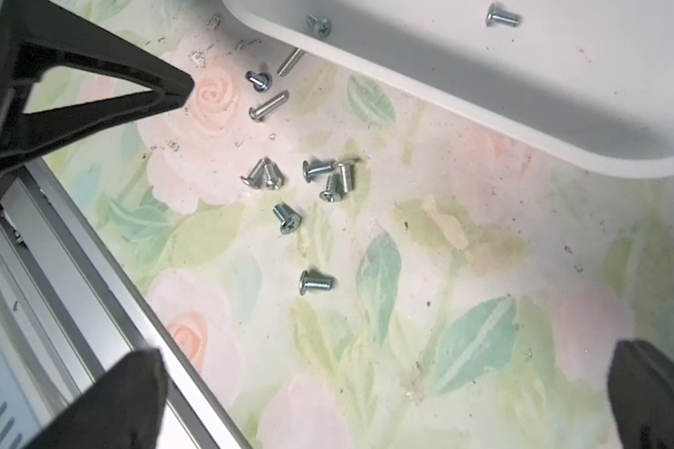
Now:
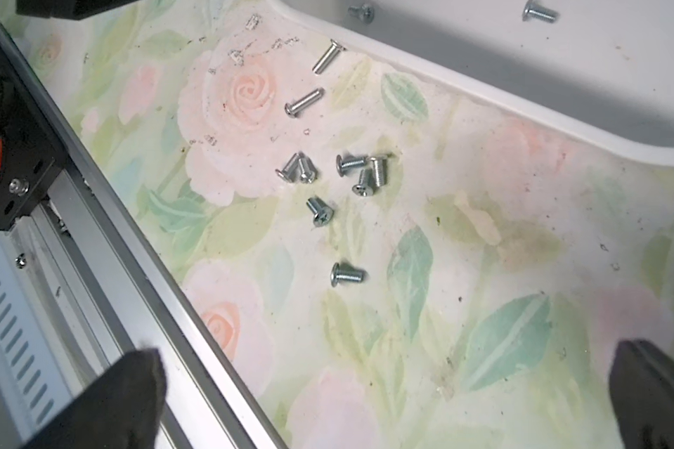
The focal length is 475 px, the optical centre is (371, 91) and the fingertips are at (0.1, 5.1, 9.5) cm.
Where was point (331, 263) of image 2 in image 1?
[299, 271]
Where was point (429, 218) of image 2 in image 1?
[397, 223]
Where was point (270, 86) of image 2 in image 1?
[233, 89]
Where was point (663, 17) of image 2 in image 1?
[624, 20]
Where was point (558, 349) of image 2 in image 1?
[524, 351]
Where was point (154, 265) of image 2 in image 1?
[117, 277]
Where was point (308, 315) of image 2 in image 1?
[277, 324]
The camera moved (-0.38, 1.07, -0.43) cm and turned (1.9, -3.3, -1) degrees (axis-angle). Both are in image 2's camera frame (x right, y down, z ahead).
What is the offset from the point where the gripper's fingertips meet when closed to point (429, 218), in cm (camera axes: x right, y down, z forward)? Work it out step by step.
Same point in image 1: (397, 223)
Lens distortion: small
Without the rotation = (397, 223) rotated by (-1.9, 3.3, 1) degrees = (422, 241)
Shift in y = 241 − 218 = 23 px
Pixels from centre = 241 − 91 = 150 px
Depth = (focal length × move down − pixels from centre × move ahead) / shift = (475 × 1.07 − 150 × (-0.43)) / 23 = (508.25 − (-64.5)) / 23 = 572.75 / 23 = 24.9 cm
Right of the camera ≈ 3.0 cm
Down from the camera ≈ 6.2 cm
Offset = (right, down, depth) − fingertips = (3.0, 6.2, 24.9) − (0.1, 5.1, 9.5) = (2.9, 1.1, 15.4) cm
Between the fingers? no
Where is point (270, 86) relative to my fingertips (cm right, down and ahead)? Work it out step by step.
Same point in image 1: (233, 89)
Lens distortion: small
Without the rotation = (233, 89) rotated by (-1.9, 3.3, 1) degrees = (262, 103)
Shift in y = 103 − 86 = 17 px
Pixels from centre = 103 − 91 = 12 px
Depth = (focal length × move down − pixels from centre × move ahead) / shift = (475 × 1.07 − 12 × (-0.43)) / 17 = (508.25 − (-5.16)) / 17 = 513.41 / 17 = 30.2 cm
Right of the camera = (x − centre x) × depth / focal length = (270 − 371) × 30.2 / 475 = -6.4 cm
Down from the camera = (y − centre y) × depth / focal length = (86 − 91) × 30.2 / 475 = -0.3 cm
Offset = (right, down, depth) − fingertips = (-6.4, -0.3, 30.2) − (0.1, 5.1, 9.5) = (-6.5, -5.4, 20.7) cm
Between the fingers? no
